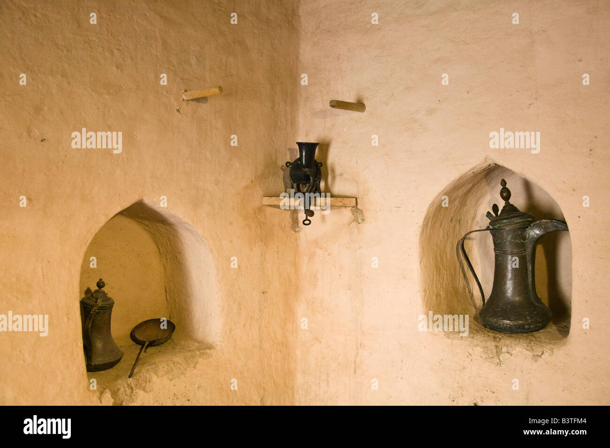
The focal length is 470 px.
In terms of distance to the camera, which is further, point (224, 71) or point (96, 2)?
point (224, 71)

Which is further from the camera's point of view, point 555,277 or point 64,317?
point 555,277

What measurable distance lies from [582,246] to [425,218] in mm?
673

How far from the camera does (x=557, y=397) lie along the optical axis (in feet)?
6.64

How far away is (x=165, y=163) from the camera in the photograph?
6.91 feet

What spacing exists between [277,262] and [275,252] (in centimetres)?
6

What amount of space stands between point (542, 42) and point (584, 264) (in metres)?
0.96

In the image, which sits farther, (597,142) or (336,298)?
(336,298)

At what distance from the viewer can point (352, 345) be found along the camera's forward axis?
8.14ft

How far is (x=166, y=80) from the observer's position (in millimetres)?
2102

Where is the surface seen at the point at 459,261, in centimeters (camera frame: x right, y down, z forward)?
(85, 21, 258)

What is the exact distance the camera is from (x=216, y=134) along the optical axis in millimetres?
2279

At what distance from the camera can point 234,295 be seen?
237 cm

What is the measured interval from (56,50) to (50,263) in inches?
32.0

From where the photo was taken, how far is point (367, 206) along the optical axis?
2.43 metres

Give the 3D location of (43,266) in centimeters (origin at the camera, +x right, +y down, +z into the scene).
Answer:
(-98, 16, 175)

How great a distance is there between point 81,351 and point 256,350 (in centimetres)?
88

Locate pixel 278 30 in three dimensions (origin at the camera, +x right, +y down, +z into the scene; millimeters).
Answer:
(-140, -1036, 2510)

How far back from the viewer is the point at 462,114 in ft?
7.18

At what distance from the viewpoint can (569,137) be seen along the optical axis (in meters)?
1.96

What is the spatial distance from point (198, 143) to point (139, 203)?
39 centimetres
